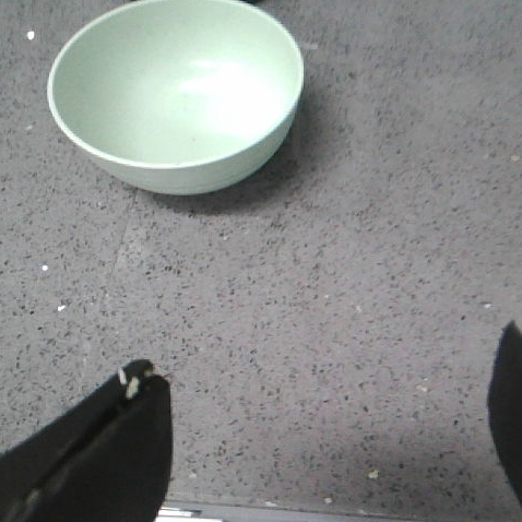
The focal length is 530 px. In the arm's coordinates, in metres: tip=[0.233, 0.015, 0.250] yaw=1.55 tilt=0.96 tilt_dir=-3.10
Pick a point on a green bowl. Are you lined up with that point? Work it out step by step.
Green bowl: pixel (175, 90)
Spot straight below the gripper: (355, 498)
Gap right in the picture ≈ -0.100 m
Gap up in the picture ≈ 0.243 m
Picture right, in the arm's axes = (cos(yaw), sin(yaw)) = (cos(1.55), sin(1.55)) = (0.021, 1.000)
Picture up, in the arm's axes = (-sin(yaw), cos(yaw)) = (-1.000, 0.021)
Move = gap right · picture right + gap up · picture up = -0.100 · (0.021, 1.000) + 0.243 · (-1.000, 0.021) = (-0.245, -0.095) m
Goal = tip + move = (0.233, 0.015) + (-0.245, -0.095) = (-0.012, -0.080) m
Distance to move = √((-0.245)² + (-0.095)²) = 0.263 m
Lined up (within 0.02 m)? 0.263 ≥ 0.02, so no
